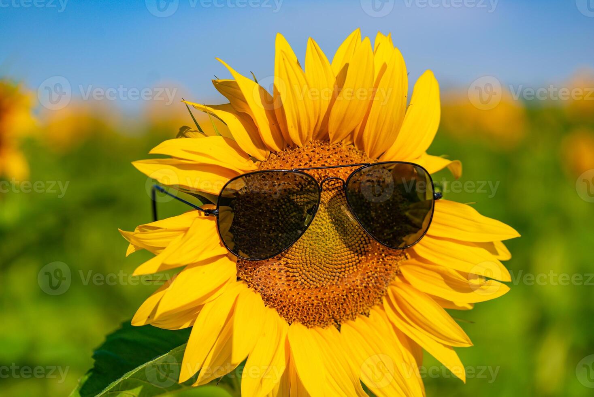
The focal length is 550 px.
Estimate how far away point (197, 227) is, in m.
0.316
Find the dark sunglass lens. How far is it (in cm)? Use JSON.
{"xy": [266, 212], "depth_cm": 33.1}
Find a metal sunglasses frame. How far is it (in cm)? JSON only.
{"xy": [317, 206], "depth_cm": 33.9}
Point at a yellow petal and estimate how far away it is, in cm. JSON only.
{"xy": [450, 283], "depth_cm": 35.9}
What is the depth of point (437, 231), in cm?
36.8
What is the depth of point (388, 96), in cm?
33.8
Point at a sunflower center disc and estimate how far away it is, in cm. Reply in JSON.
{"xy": [324, 251], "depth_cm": 34.6}
